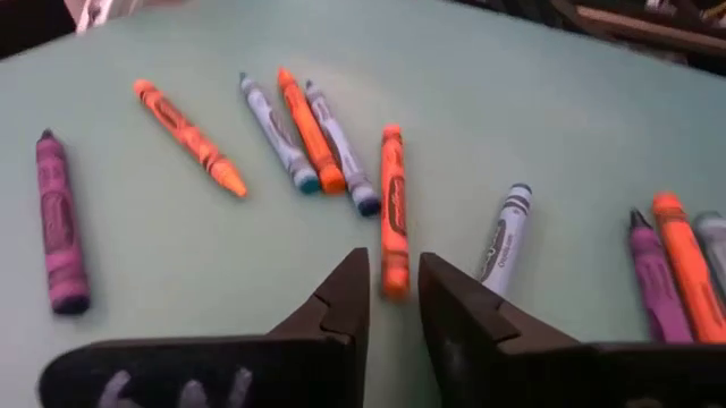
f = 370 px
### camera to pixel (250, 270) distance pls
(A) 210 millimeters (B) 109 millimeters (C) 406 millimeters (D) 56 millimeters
(B) 109 millimeters

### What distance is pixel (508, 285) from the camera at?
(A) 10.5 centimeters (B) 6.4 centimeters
(A) 10.5 centimeters

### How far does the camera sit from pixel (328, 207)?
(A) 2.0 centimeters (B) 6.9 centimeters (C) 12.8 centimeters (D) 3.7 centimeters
(C) 12.8 centimeters

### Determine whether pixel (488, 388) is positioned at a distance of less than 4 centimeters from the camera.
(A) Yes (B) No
(B) No

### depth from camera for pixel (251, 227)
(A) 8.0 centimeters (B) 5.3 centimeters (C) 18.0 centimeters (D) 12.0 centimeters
(D) 12.0 centimeters

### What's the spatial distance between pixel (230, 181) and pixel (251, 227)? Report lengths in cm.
1.9 centimeters.

